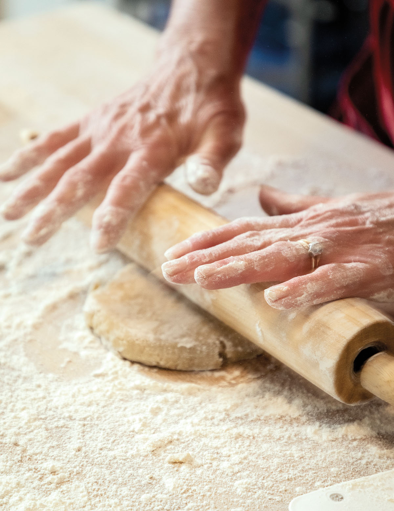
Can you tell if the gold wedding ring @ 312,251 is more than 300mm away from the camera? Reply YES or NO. YES
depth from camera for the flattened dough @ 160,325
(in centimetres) About 58.1cm
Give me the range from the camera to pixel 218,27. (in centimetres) About 75.7cm
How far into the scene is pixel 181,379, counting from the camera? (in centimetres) About 56.3cm
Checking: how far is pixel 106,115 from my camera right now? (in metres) About 0.692m
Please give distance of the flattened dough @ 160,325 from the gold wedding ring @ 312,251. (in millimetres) About 127mm
